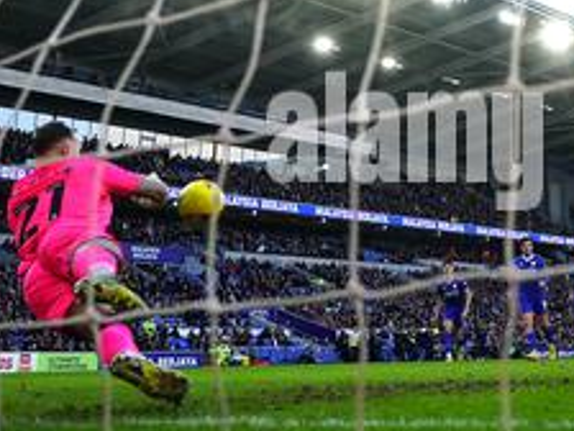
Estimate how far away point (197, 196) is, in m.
5.270
